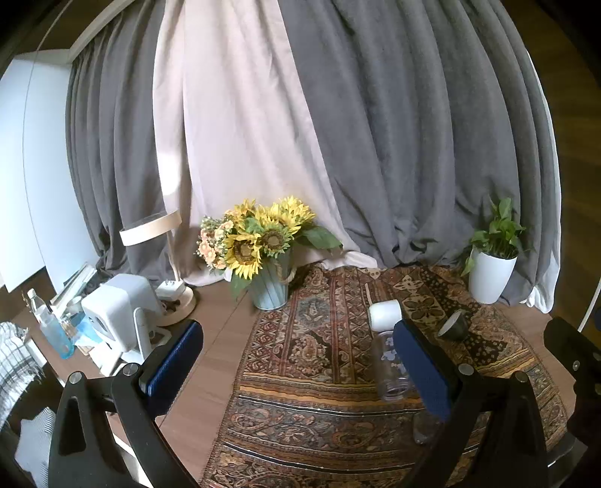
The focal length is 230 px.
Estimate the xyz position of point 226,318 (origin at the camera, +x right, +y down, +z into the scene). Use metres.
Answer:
(-0.188, 0.168, 0.570)

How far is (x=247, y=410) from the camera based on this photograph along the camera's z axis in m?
0.33

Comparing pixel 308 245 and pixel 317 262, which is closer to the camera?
pixel 308 245

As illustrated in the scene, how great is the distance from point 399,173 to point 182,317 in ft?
2.24

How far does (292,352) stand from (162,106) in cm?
75.4

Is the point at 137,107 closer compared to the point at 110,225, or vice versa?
the point at 137,107

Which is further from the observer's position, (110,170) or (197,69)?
(110,170)

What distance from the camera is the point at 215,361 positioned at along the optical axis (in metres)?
0.43

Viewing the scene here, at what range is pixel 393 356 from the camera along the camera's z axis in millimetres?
329

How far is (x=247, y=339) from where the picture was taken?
19.56 inches

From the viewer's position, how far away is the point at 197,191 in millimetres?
620

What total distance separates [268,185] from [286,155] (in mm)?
98

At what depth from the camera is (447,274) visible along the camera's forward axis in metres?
0.59

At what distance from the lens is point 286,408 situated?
12.88 inches

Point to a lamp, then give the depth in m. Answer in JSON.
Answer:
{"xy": [151, 229], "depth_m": 0.450}

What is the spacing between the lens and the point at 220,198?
60.4 centimetres

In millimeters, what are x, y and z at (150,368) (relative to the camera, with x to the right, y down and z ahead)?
(-56, 43, 66)

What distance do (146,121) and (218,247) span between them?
21.13 inches
